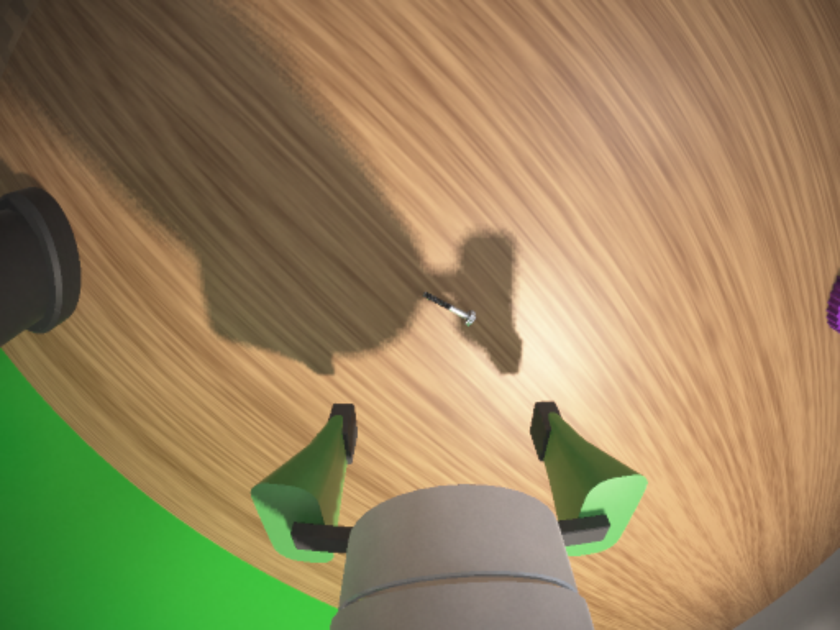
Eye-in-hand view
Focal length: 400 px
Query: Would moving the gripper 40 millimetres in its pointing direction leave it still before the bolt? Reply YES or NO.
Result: NO
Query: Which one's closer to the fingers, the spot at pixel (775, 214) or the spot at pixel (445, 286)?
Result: the spot at pixel (445, 286)
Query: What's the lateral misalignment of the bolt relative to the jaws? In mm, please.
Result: right: 4 millimetres
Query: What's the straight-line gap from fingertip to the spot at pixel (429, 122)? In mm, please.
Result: 126 millimetres
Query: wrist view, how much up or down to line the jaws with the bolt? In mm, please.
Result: up: 43 millimetres
